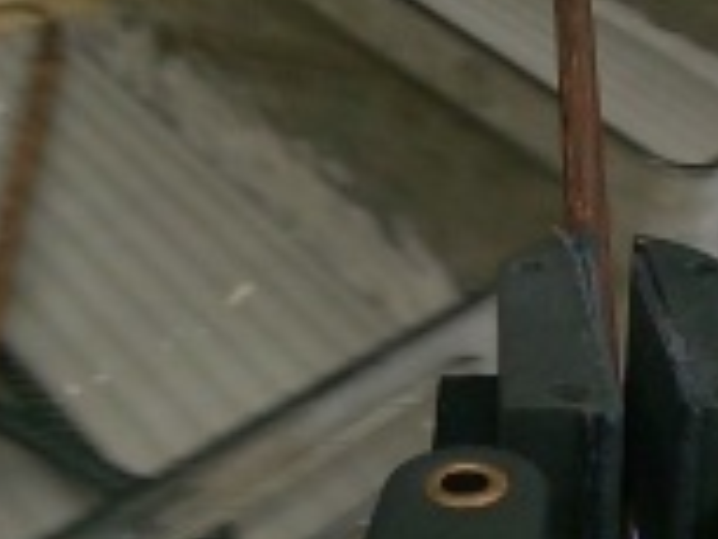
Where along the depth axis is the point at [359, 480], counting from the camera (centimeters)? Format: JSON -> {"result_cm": 21}
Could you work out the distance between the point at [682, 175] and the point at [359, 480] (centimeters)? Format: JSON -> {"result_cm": 9}
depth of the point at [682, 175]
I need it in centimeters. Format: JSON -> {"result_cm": 21}
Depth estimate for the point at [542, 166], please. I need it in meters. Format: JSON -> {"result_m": 0.21}
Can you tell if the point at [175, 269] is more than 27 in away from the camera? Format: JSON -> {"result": false}
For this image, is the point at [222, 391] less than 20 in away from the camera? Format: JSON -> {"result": true}
